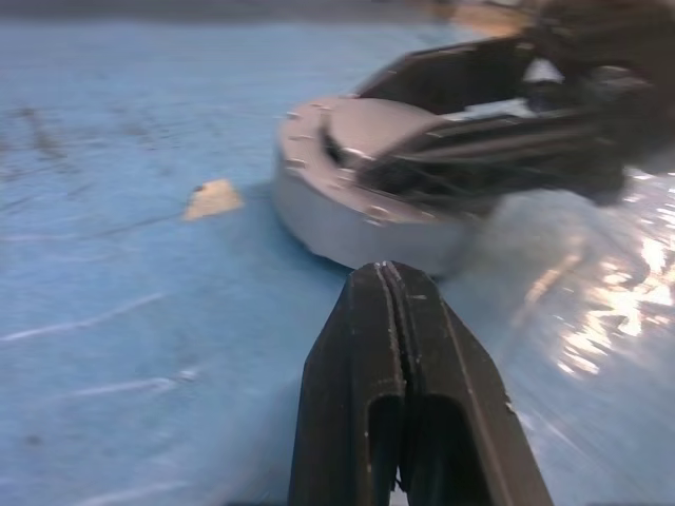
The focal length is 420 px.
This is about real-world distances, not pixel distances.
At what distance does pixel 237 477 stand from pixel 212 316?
0.166ft

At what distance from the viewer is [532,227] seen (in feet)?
0.71

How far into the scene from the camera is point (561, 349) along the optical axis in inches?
6.03

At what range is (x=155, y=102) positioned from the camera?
0.809 feet

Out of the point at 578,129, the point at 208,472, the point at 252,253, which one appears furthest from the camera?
the point at 252,253

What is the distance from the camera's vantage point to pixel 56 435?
96mm

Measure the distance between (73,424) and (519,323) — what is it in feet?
0.48

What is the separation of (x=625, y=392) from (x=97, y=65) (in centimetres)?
33.9

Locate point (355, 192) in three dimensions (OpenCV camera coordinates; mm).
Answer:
(6, -20, 136)

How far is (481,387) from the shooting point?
6.2 centimetres

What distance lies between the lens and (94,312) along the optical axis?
0.12 m

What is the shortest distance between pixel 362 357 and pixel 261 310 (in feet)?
0.26

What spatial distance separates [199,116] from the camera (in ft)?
0.80

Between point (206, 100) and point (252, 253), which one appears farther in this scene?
point (206, 100)

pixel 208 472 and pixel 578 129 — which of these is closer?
pixel 208 472

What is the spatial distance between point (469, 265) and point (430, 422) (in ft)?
0.43

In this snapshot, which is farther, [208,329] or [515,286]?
[515,286]

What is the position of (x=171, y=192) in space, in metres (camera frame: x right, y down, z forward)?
(-0.072, -0.027, 0.181)

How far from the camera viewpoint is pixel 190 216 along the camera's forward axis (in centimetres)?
17.0

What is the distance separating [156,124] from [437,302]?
0.21 m

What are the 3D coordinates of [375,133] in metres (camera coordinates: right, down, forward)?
(0.014, -0.044, 0.152)

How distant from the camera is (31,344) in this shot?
113 mm

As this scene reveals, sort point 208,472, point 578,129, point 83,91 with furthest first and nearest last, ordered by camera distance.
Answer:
point 83,91 → point 578,129 → point 208,472
